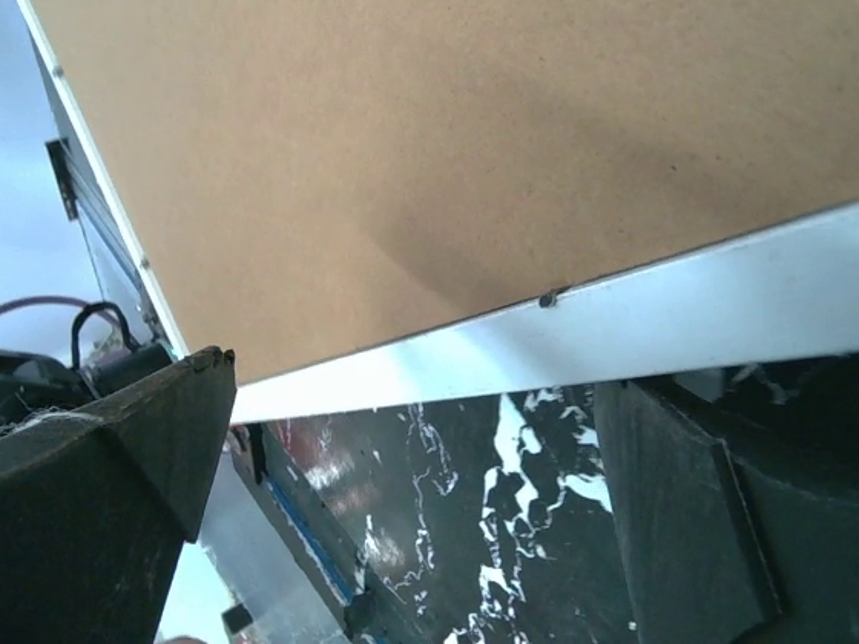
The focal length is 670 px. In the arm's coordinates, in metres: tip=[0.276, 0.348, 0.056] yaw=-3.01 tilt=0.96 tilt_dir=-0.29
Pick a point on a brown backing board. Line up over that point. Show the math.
Brown backing board: pixel (434, 108)
Going straight down, the gripper lands at: (480, 327)
Gap right in the image: about -0.019 m
Gap up in the image: about 0.049 m
Image right, in the arm's axes = (cos(yaw), sin(yaw)) = (cos(-3.01), sin(-3.01)) = (-0.991, -0.131)
Image up, in the arm's axes = (-sin(yaw), cos(yaw)) = (0.131, -0.991)
Move = gap right * image right + gap up * image up = -0.019 * (-0.991, -0.131) + 0.049 * (0.131, -0.991) = (0.025, -0.046) m
Goal = tip + move = (0.276, 0.348) + (0.025, -0.046) = (0.301, 0.302) m
Distance to move = sqrt(0.025^2 + (-0.046)^2) = 0.052 m
Already lined up (within 0.02 m)? 0.052 >= 0.02, so no
